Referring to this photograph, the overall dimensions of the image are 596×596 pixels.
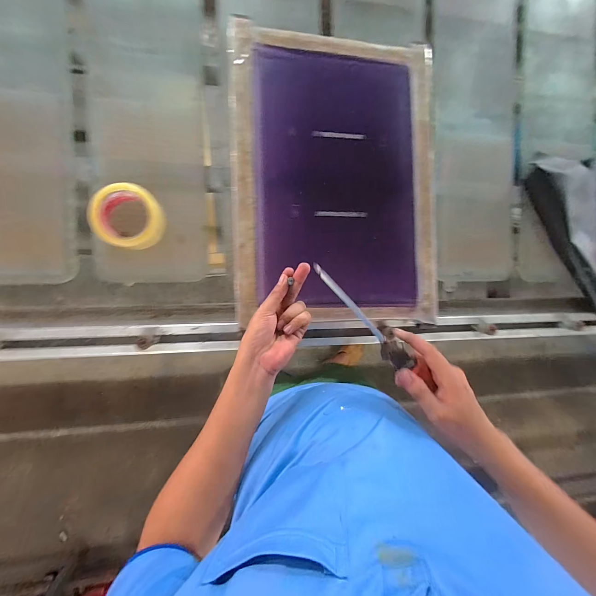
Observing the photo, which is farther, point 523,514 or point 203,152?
point 203,152

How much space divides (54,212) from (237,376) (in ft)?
1.432

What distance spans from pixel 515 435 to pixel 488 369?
493mm

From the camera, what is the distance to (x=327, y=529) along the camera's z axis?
0.215m

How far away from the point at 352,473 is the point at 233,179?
1.582 feet

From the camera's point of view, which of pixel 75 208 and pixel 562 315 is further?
pixel 562 315

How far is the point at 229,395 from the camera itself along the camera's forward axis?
364mm

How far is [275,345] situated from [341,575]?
0.234 meters

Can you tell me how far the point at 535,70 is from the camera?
2.063 feet

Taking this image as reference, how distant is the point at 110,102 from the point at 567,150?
962 mm

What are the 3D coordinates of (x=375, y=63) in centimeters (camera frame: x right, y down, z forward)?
(15.0, -45.2, 54.9)

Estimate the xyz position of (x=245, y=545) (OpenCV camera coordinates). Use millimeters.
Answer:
(-39, 184, 212)

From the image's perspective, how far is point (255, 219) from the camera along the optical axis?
516 mm

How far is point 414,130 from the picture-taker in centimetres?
56.8

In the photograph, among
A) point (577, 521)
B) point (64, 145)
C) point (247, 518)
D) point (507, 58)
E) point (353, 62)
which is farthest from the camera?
point (507, 58)

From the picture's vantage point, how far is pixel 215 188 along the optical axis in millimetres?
546

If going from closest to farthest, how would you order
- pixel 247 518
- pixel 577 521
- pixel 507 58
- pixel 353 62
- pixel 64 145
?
pixel 247 518 < pixel 577 521 < pixel 64 145 < pixel 353 62 < pixel 507 58

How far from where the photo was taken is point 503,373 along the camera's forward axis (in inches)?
61.02

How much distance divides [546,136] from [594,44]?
0.213m

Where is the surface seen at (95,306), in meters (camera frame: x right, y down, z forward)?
(-0.365, 0.016, 0.514)

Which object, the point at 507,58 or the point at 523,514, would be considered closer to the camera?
the point at 523,514

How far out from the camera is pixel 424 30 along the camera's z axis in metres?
0.597

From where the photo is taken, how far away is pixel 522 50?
62.8 centimetres
